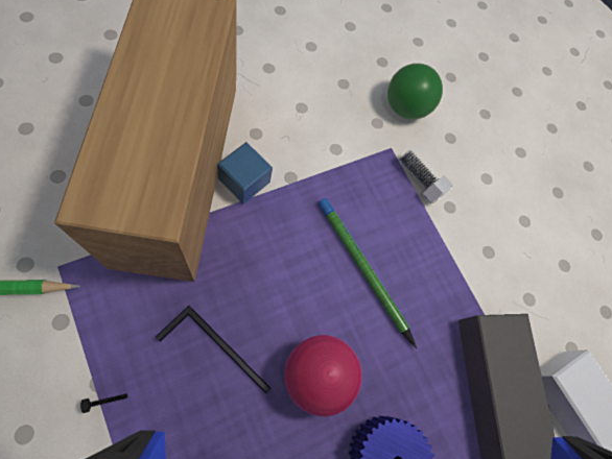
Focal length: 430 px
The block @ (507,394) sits 24.6 cm from the camera.
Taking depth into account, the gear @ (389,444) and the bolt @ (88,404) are 16.3 cm apart.
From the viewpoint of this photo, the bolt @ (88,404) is 23.0 cm away.
